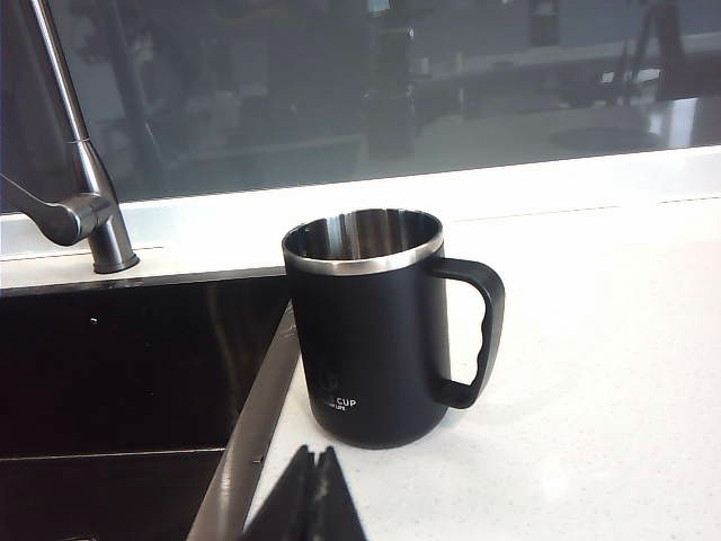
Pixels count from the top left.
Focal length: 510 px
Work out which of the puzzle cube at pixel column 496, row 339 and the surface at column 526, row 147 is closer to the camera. I can't answer that: there isn't a puzzle cube in the photo.
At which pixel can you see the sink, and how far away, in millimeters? column 265, row 407, 314 millimeters
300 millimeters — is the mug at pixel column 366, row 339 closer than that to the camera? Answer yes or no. Yes.
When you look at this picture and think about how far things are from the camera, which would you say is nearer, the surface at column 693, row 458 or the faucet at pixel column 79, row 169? Between the surface at column 693, row 458 and the faucet at pixel column 79, row 169, the one closer to the camera is the surface at column 693, row 458.
